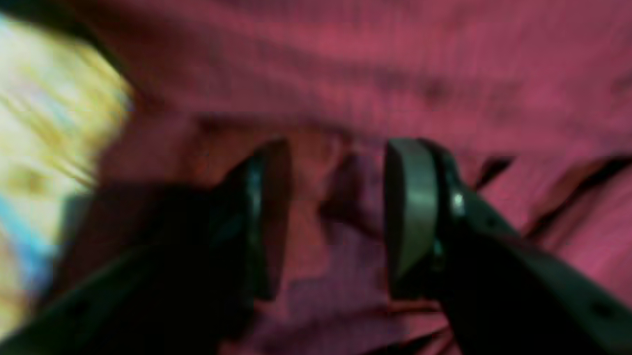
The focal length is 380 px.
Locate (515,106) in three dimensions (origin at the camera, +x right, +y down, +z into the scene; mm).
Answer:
(89, -31, 161)

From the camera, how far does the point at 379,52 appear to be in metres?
0.146

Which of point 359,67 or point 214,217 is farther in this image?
point 359,67

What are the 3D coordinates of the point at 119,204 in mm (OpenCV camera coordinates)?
(-61, 9, 125)

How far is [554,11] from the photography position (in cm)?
16.7

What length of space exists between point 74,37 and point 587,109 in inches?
8.37

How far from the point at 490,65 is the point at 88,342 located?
16.6cm

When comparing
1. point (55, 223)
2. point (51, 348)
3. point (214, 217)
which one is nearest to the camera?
point (51, 348)

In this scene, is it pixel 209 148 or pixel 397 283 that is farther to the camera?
pixel 209 148

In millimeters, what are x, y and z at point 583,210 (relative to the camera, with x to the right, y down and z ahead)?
(123, 15, 162)

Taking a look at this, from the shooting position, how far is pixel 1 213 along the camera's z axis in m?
0.120

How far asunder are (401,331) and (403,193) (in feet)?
0.236

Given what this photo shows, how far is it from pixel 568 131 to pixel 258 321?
0.518 feet

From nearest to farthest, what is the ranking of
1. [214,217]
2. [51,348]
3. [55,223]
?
[51,348]
[214,217]
[55,223]

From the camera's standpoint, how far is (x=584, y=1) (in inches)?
6.72

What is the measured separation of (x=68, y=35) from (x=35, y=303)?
0.085 metres

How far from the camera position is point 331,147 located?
0.142 metres

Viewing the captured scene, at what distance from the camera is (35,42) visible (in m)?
0.129

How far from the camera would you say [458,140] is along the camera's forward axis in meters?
0.155

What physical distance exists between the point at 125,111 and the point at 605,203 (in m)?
0.206

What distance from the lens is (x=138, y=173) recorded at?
0.127 meters

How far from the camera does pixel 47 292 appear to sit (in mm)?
118

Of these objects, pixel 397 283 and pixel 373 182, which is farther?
pixel 373 182
